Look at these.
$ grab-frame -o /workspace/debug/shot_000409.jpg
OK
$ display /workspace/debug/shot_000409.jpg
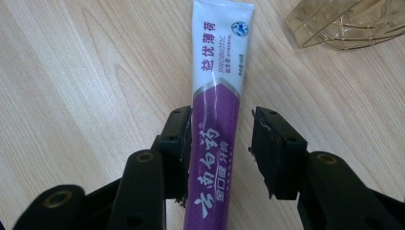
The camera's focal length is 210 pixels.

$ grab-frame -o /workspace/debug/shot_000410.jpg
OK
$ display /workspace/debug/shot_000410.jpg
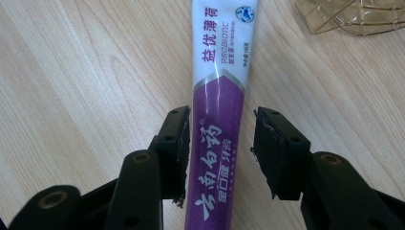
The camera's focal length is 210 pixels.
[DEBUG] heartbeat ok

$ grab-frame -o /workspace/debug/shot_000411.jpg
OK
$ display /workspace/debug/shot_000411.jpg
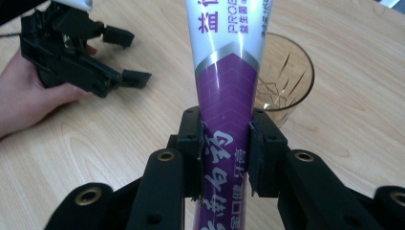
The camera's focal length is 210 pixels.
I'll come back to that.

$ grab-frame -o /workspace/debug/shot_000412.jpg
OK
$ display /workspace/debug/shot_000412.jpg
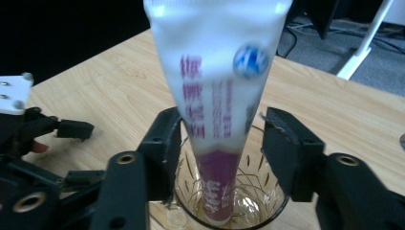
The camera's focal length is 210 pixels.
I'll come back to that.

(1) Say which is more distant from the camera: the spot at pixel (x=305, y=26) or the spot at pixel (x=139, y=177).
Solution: the spot at pixel (x=305, y=26)
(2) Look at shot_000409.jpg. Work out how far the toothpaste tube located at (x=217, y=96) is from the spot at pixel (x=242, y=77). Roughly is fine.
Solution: 3 cm
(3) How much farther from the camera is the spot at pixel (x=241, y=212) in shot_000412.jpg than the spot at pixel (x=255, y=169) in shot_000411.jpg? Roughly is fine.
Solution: 12 cm
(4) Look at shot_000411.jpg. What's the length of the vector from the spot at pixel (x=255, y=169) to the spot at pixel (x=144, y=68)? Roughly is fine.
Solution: 26 cm
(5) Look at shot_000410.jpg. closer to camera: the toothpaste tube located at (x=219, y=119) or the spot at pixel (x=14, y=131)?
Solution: the toothpaste tube located at (x=219, y=119)
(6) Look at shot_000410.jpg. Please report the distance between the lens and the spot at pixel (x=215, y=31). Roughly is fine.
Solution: 13 cm
